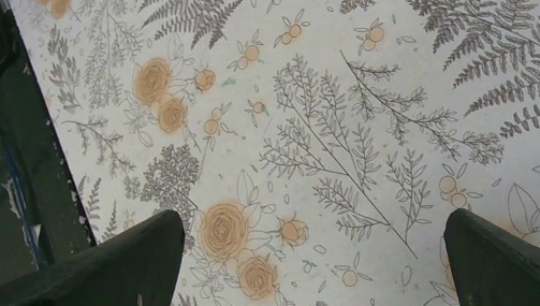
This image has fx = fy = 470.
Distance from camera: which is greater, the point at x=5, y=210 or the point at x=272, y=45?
point at x=5, y=210
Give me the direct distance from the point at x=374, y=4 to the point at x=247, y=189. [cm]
14.6
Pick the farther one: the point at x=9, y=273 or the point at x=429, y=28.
point at x=9, y=273
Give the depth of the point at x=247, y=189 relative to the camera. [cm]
31.7
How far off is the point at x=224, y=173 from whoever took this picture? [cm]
33.0
